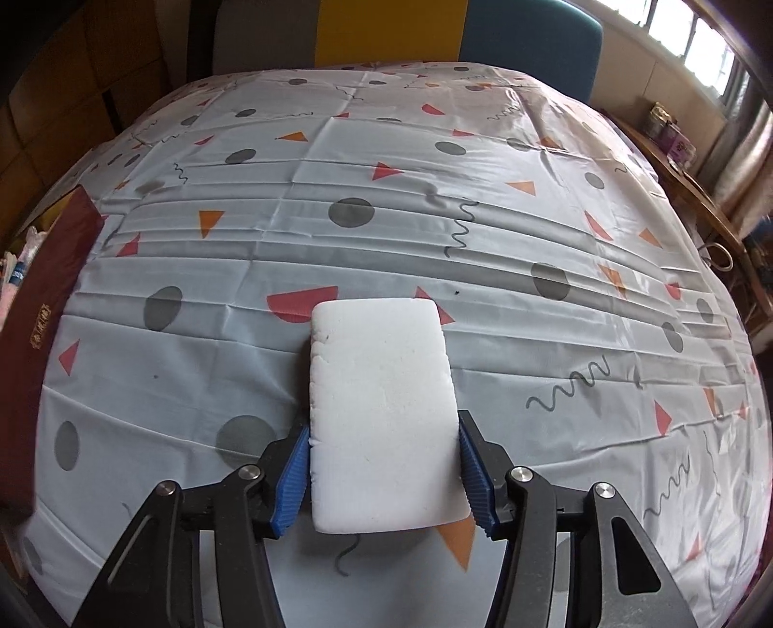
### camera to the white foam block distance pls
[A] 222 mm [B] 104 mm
[B]

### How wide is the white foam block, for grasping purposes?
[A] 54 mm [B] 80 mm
[A]

